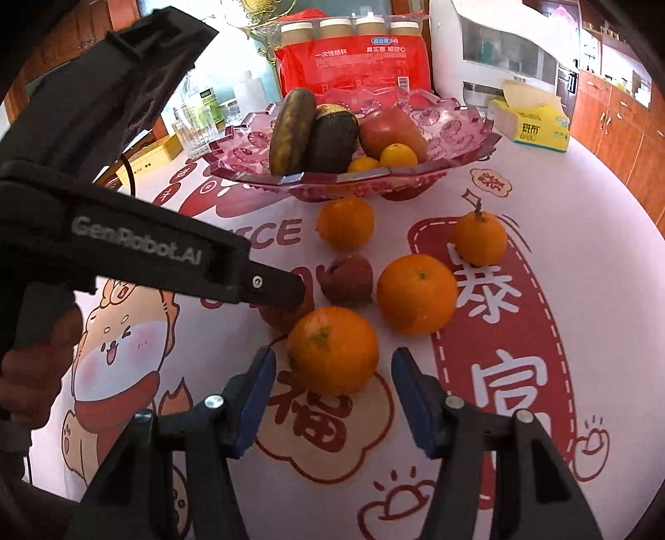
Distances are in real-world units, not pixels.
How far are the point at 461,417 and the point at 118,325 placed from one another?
27.5 centimetres

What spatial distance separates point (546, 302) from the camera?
0.440 ft

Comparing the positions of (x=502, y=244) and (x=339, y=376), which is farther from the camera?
(x=502, y=244)

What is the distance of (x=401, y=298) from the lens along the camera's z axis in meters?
0.123

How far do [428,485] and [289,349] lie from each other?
0.330 ft

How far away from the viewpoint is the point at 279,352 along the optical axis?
5.80 inches

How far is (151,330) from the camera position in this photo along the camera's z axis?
171 mm

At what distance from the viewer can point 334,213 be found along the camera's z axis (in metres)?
0.163

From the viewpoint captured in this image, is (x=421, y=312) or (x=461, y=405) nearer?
(x=461, y=405)

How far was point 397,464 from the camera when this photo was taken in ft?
0.332

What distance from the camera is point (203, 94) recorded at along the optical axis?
38.0 cm

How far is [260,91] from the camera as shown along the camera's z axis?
393mm

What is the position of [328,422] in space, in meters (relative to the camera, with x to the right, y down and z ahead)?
(-0.003, 0.072, 0.120)

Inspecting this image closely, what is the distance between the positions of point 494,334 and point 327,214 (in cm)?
13.4

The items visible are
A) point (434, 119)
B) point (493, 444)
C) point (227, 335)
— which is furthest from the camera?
point (434, 119)

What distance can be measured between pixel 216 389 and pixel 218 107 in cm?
58.2

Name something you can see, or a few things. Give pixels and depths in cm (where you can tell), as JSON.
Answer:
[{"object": "wrinkled red fruit", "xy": [347, 278], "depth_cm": 14.3}, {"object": "yellow tissue box", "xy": [530, 125]}, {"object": "pink glass plate", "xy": [333, 179]}, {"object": "large red fruit", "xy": [391, 129], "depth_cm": 18.9}, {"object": "orange", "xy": [333, 349], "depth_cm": 10.8}]

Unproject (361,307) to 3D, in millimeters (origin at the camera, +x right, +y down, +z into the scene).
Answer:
(17, 13, 157)
